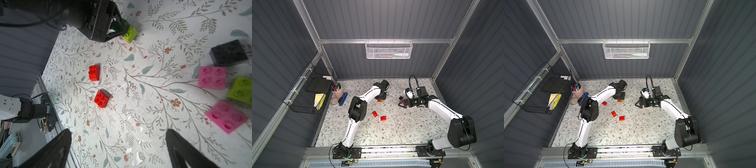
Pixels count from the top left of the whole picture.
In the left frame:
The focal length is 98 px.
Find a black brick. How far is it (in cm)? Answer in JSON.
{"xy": [228, 52], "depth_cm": 14.9}
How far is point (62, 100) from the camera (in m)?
0.44
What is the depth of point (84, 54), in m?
0.41
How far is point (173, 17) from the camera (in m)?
0.23
